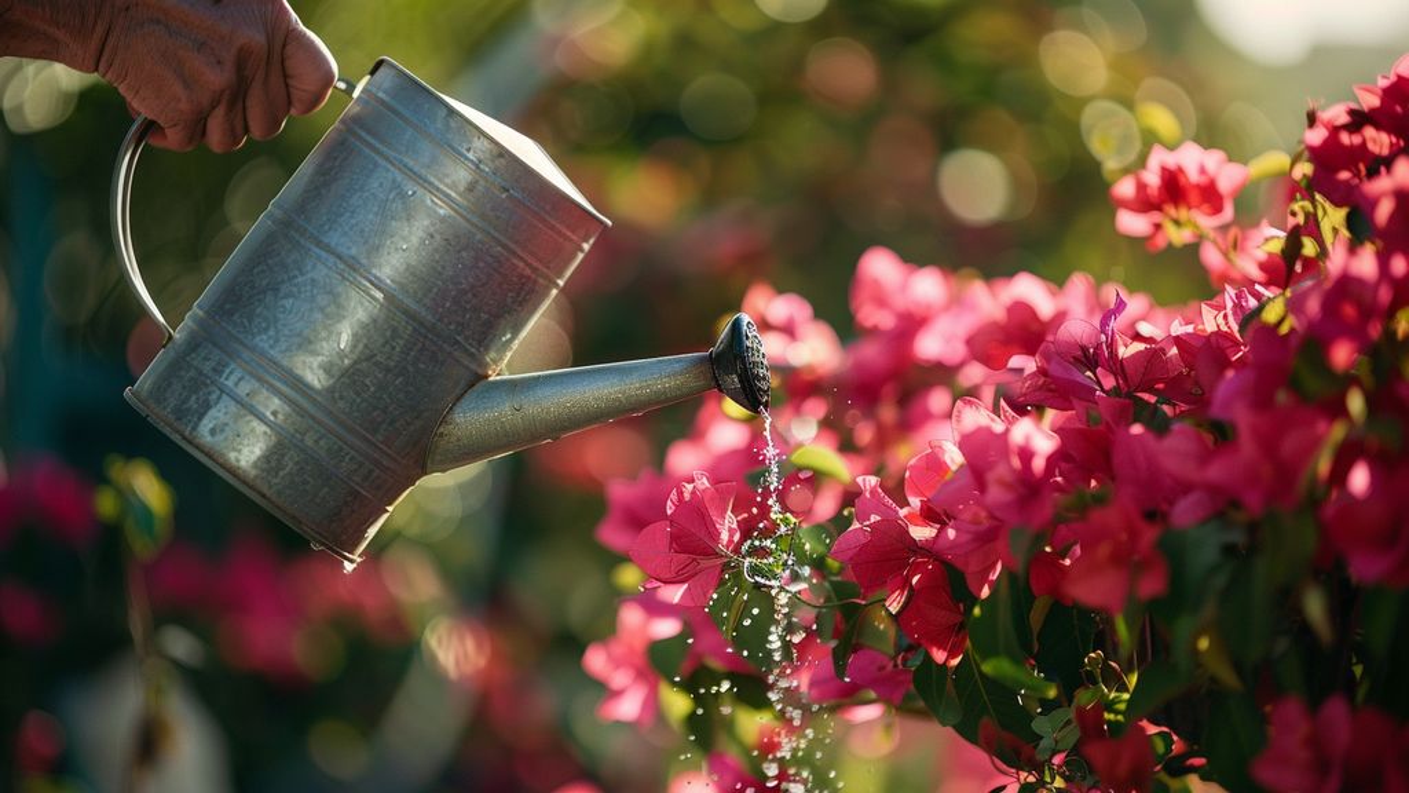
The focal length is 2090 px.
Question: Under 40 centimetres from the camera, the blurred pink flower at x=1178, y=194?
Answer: no

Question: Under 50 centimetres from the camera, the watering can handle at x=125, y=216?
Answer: no

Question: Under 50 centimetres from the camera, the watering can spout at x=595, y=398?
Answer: no

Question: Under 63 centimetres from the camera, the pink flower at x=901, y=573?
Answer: no

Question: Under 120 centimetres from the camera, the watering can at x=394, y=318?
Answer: yes

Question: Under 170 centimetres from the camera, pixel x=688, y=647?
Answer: yes

